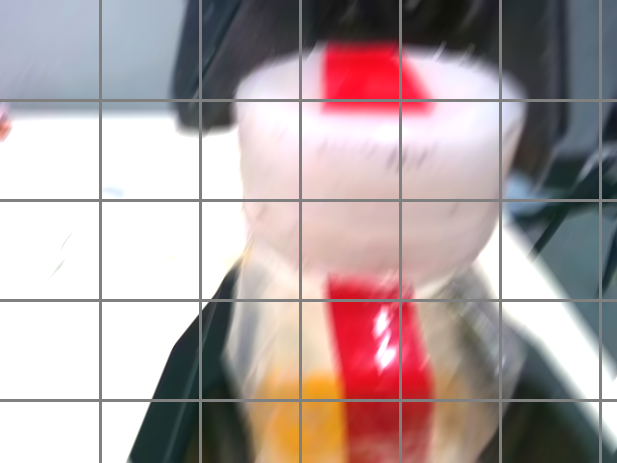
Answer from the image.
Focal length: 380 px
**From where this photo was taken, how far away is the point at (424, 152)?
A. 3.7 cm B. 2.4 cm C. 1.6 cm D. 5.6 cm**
D.

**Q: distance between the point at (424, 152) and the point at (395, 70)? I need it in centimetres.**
1.6 cm

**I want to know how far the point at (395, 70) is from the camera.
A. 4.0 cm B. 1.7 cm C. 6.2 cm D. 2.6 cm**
C.

